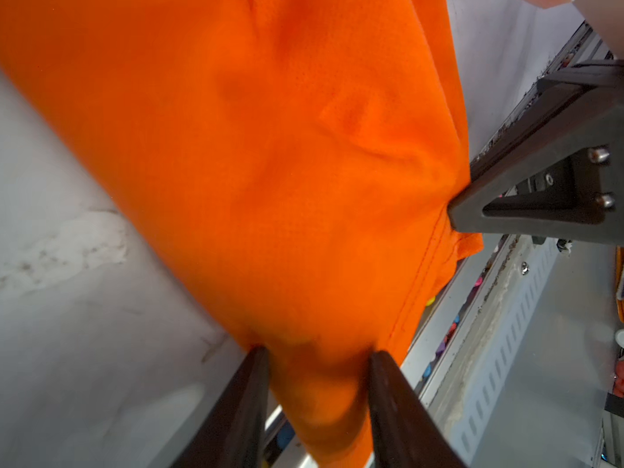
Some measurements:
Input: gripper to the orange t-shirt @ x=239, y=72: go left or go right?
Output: Left.
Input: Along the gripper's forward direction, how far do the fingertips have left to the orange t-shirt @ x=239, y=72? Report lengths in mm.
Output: 16 millimeters.
